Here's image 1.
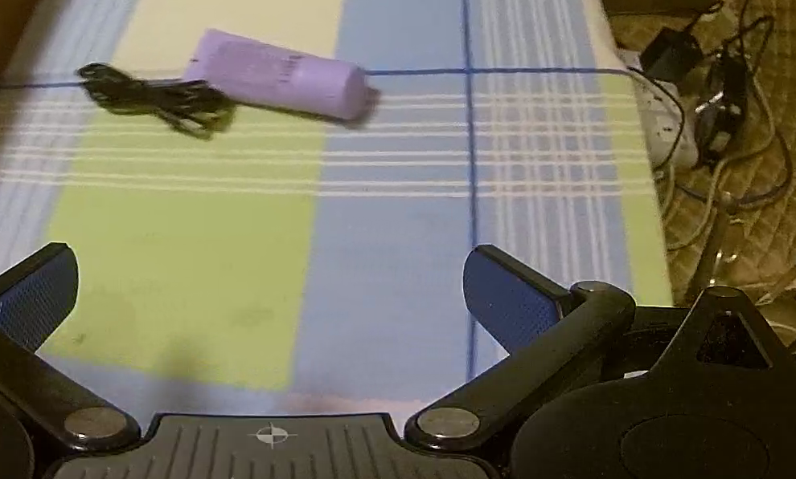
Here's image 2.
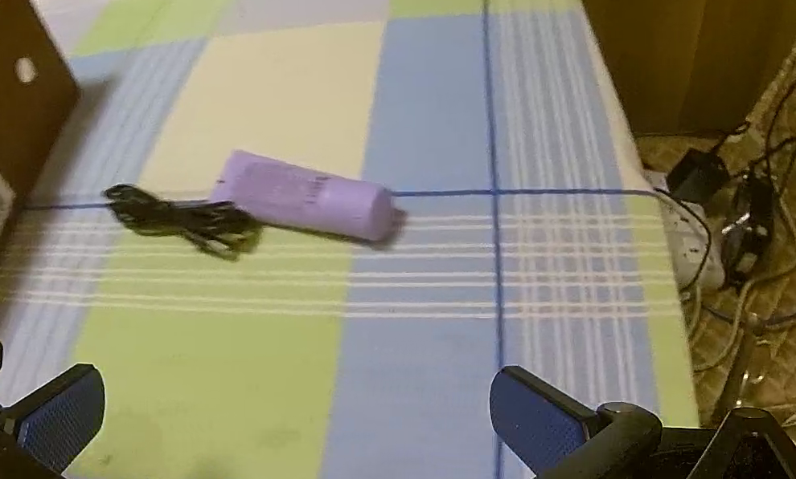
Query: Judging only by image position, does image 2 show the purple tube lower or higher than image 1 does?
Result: lower
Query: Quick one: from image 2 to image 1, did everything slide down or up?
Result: up
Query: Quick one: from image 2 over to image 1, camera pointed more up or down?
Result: down
